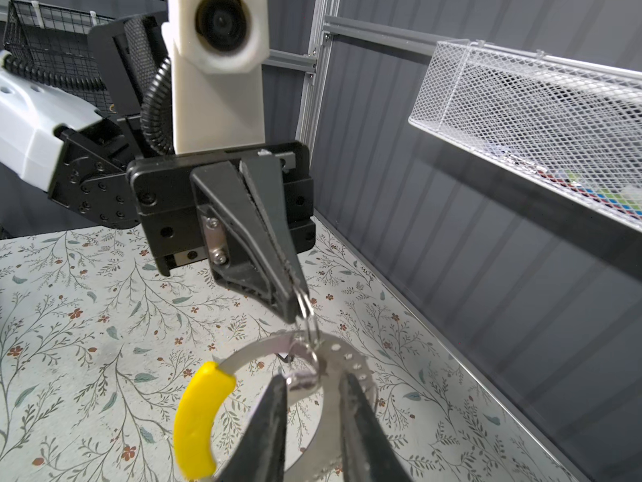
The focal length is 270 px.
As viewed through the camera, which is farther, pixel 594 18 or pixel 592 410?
pixel 592 410

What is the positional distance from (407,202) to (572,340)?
0.350m

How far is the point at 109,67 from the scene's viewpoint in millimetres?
176

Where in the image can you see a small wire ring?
(305, 302)

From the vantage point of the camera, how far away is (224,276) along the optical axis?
5.71 inches

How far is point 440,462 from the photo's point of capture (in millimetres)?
397

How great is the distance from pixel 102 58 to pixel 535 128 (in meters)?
0.433

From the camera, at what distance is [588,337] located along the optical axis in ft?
1.337

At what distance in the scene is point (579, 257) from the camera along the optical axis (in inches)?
15.65

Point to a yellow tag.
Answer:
(198, 417)

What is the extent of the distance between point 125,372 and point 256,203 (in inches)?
16.61

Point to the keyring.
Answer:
[344, 358]

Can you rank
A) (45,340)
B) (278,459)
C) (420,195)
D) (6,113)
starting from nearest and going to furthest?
(278,459)
(6,113)
(45,340)
(420,195)

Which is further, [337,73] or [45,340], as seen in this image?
[337,73]

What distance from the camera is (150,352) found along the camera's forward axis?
1.397 feet

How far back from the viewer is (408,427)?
16.65 inches

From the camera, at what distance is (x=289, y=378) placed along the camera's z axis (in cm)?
10.3

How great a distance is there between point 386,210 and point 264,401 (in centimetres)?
62.8

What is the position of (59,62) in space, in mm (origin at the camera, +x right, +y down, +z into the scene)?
(-467, -298, 463)

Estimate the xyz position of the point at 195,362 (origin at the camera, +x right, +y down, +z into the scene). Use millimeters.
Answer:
(-200, 180, 430)
